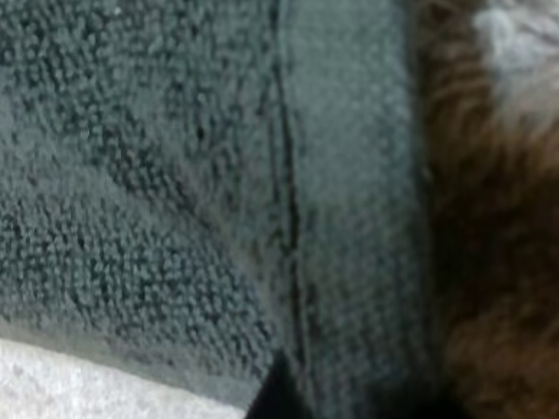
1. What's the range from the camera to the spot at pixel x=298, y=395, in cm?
9
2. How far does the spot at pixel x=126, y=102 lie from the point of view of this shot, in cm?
13
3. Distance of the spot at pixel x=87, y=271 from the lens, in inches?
6
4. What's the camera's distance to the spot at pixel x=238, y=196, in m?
0.12
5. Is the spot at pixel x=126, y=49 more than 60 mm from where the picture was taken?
yep
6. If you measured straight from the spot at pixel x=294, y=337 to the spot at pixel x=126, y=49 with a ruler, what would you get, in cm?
5
